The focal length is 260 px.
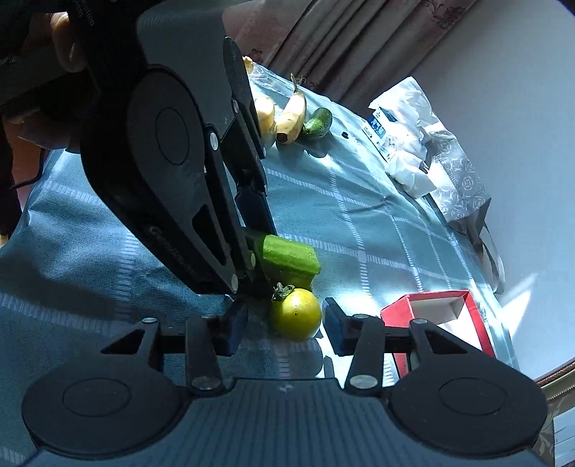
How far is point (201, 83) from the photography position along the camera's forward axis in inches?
3.28

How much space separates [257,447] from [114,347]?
5.5 centimetres

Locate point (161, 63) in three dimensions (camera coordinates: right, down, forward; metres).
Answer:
(-0.035, -0.049, 0.058)

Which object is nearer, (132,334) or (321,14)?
(132,334)

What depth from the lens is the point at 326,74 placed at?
36.50 inches

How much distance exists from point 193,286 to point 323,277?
0.460 feet

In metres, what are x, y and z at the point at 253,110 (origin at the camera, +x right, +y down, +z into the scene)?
(-0.020, -0.080, 0.155)

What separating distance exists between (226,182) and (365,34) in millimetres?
1063

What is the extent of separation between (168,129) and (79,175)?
0.15 meters

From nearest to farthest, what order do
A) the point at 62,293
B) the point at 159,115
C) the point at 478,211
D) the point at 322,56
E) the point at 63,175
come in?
the point at 159,115, the point at 62,293, the point at 63,175, the point at 478,211, the point at 322,56

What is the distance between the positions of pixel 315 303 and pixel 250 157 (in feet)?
0.31

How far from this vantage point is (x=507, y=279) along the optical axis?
0.57 meters

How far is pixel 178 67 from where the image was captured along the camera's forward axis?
0.07 meters

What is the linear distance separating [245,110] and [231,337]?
12.0 cm

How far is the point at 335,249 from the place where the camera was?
0.816 ft

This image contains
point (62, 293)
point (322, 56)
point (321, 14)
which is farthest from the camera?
point (322, 56)

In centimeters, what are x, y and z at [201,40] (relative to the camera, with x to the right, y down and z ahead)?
(-3.2, -7.7, 8.0)

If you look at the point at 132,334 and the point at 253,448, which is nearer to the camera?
the point at 253,448

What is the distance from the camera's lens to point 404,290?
0.28m

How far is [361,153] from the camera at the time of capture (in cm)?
45.6

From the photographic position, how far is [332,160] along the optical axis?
37.7 cm

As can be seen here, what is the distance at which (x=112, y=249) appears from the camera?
0.467 feet
